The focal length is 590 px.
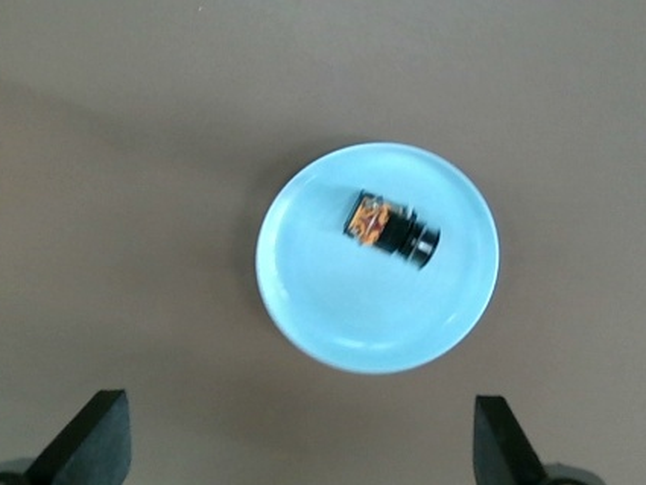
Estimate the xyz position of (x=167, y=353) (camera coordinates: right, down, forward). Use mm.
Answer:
(-127, 90, 497)

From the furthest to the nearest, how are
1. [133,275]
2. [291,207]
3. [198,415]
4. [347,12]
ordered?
[198,415] > [133,275] > [291,207] > [347,12]

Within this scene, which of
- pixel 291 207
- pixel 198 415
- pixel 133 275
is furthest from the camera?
pixel 198 415

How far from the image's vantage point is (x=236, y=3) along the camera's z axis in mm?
411

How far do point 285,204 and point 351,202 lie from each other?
0.05m

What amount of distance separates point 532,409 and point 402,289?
16.2 centimetres

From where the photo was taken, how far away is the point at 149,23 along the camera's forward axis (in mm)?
416

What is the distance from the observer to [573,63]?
16.51 inches

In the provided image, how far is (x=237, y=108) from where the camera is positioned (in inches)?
17.09

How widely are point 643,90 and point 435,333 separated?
0.808 ft

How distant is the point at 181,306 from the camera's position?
0.48m

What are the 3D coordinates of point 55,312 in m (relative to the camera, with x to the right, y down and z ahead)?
(-0.216, 0.056, 0.487)

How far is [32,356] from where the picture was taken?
19.66 inches

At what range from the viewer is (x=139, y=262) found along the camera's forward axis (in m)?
0.47

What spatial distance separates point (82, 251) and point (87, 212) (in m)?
0.03

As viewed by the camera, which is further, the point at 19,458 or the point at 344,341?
the point at 19,458

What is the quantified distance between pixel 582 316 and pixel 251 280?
0.897 feet

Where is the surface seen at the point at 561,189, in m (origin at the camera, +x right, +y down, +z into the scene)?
(0.186, -0.042, 0.449)

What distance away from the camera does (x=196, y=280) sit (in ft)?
1.57

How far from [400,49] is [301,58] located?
0.07 metres

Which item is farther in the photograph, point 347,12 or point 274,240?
point 274,240

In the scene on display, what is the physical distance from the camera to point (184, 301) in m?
0.48
